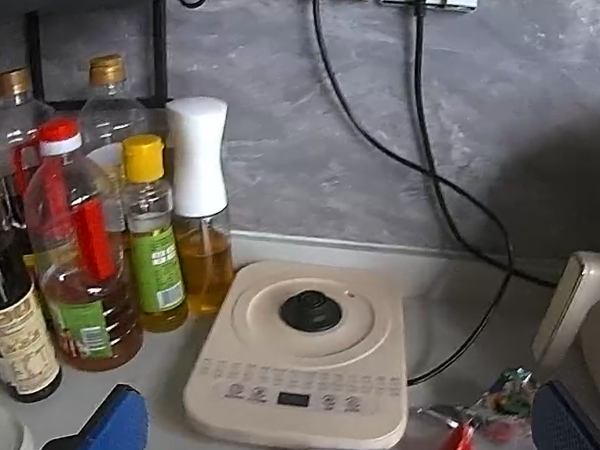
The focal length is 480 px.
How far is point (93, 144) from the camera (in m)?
0.386
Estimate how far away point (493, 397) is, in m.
0.348
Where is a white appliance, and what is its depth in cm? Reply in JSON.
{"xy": [304, 353], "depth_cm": 39.8}
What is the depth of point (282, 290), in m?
0.475
